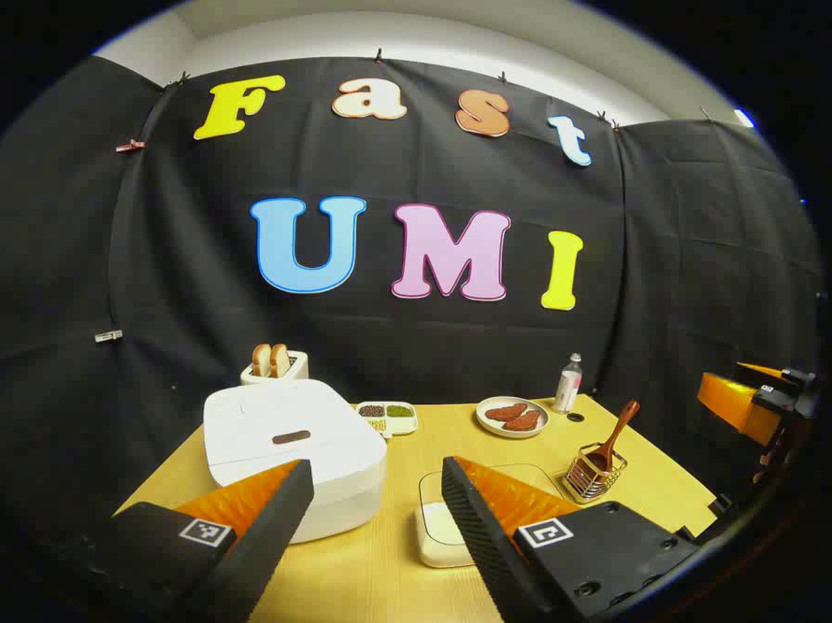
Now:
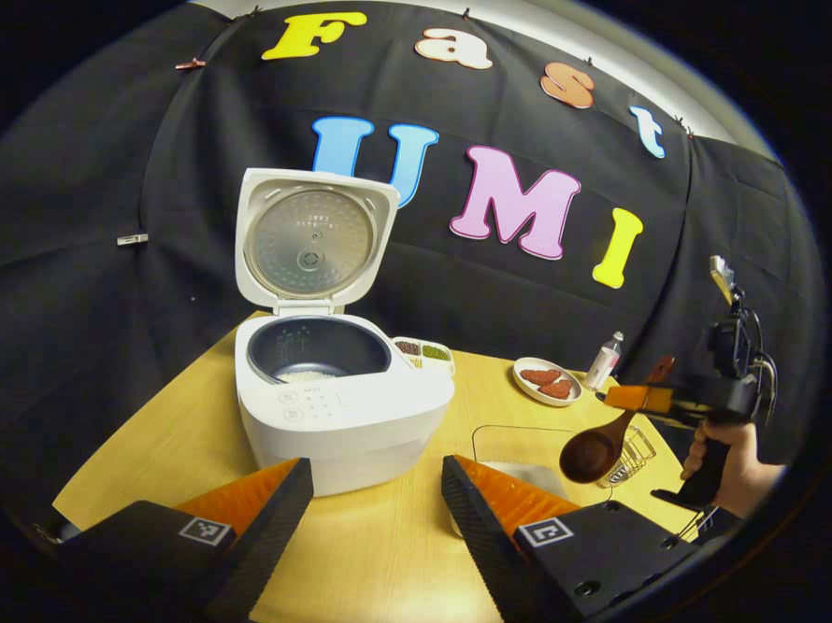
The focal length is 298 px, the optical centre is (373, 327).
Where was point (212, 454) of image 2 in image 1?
hidden
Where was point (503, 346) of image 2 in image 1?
[465, 392]
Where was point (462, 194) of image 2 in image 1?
[397, 257]
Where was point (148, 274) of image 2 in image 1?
[127, 368]
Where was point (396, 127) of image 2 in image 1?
[326, 201]
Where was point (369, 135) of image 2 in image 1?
[303, 214]
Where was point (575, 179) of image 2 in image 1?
[503, 215]
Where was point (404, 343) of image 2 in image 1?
[369, 407]
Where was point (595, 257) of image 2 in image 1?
[539, 286]
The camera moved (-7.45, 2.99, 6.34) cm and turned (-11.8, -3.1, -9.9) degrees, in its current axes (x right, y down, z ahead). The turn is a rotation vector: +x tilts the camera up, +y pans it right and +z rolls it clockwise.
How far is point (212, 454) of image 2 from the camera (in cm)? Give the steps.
Match in image 1: hidden, so can't triangulate
Estimated depth: about 35.3 cm
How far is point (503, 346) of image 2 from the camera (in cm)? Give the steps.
Match in image 1: (465, 392)
Lens distortion: too large to triangulate
Estimated depth: about 87.3 cm
